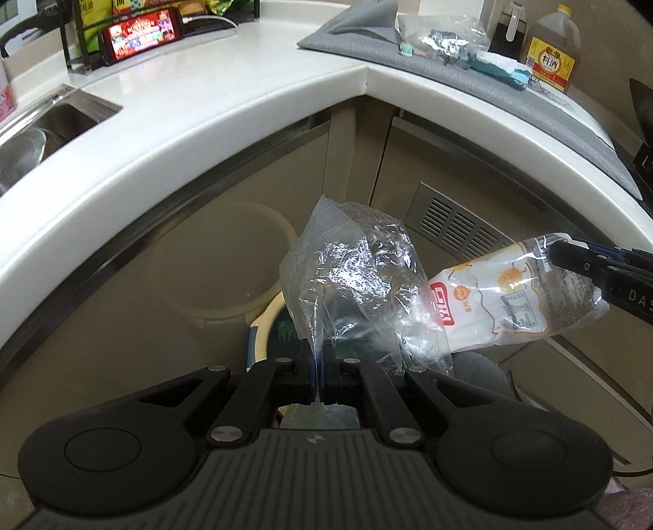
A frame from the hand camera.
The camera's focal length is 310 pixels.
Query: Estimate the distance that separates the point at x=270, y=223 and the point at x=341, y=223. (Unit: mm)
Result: ~203 mm
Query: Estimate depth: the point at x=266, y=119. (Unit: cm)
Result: It's roughly 23.2 cm from the lens.
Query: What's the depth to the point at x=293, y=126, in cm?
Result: Estimated at 28.2 cm.
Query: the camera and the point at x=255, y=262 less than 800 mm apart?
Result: Yes
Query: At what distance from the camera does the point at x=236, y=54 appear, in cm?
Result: Close to 31.6 cm.
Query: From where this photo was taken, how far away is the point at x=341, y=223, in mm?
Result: Maybe 169 mm.
